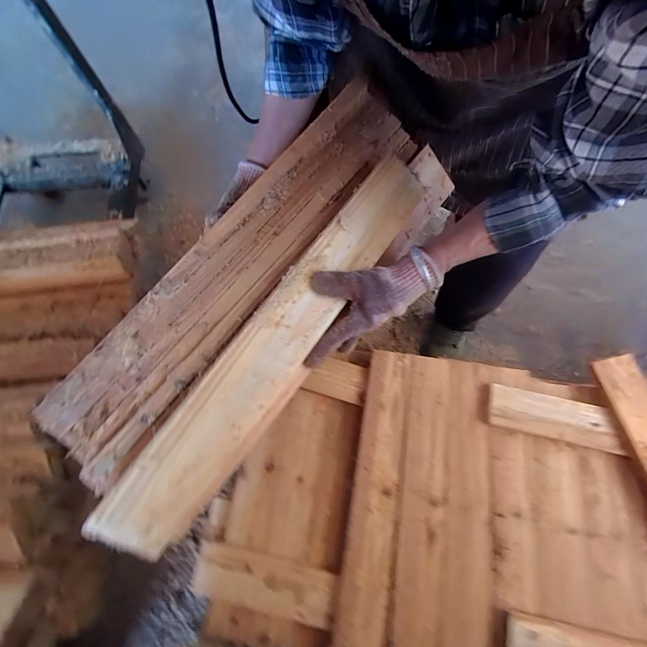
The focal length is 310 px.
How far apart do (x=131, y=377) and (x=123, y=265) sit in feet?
1.887

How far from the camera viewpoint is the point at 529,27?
0.208m

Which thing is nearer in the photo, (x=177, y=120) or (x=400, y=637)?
(x=400, y=637)

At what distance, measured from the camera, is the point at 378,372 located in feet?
1.948

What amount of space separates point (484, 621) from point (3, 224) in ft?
5.117

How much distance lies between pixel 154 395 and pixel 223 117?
137.0cm

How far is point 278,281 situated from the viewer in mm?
365

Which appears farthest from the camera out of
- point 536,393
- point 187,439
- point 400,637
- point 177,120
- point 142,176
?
point 177,120

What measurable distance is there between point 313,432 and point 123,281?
0.617 metres

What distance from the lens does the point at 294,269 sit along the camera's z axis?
0.342 meters

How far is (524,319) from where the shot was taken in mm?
957

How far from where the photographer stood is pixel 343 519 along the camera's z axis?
55.1 cm

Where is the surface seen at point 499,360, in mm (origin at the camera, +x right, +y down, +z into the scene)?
(509, 106, 908)

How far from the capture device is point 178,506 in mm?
304

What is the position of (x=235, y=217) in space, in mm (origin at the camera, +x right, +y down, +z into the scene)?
(-103, -124, 368)

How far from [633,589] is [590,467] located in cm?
17.4

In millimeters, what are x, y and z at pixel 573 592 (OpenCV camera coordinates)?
(382, 411, 479)

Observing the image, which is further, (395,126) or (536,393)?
(536,393)

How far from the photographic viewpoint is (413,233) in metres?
0.427

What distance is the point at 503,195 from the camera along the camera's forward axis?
0.314 metres

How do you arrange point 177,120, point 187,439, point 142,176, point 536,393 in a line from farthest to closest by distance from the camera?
point 177,120 → point 142,176 → point 536,393 → point 187,439

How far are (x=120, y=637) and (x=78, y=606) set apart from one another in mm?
246

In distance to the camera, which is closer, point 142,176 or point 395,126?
point 395,126
